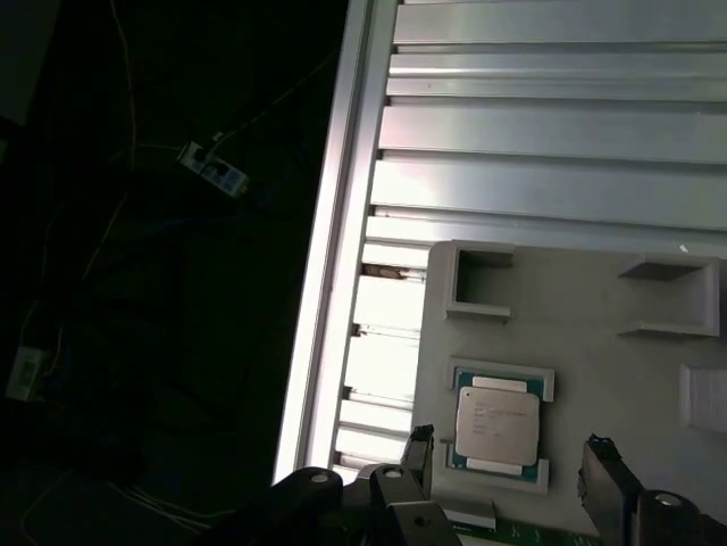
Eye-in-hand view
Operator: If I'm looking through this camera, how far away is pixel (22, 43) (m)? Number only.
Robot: 1.275
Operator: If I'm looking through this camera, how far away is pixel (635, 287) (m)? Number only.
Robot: 0.250
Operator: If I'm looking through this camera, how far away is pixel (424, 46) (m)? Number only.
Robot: 0.313
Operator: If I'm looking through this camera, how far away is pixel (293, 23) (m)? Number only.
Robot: 1.233
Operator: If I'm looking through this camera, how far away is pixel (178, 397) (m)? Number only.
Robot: 1.127
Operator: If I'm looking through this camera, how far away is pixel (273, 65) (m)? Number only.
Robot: 1.224
